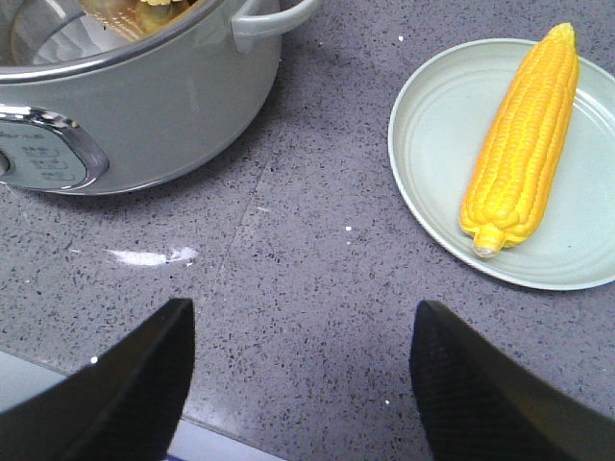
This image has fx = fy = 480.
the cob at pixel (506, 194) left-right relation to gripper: Right
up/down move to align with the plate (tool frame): 0.017 m up
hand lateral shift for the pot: 0.100 m to the left
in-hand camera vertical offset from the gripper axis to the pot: 0.032 m up
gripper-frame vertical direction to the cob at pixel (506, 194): Down
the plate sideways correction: 0.108 m to the right
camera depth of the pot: 0.241 m
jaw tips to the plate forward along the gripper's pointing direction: 0.269 m
